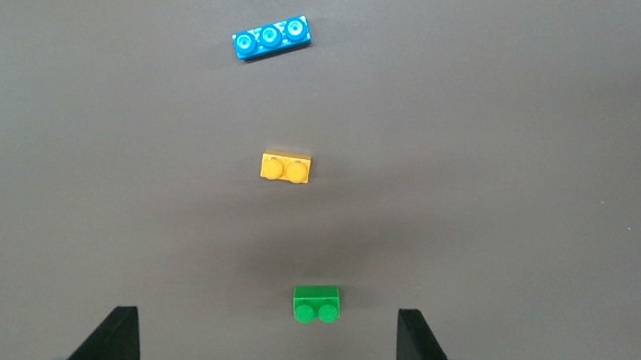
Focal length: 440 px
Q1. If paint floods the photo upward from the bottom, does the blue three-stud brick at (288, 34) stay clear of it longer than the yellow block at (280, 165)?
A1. Yes

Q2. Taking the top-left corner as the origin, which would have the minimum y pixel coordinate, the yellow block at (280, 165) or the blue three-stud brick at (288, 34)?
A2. The blue three-stud brick

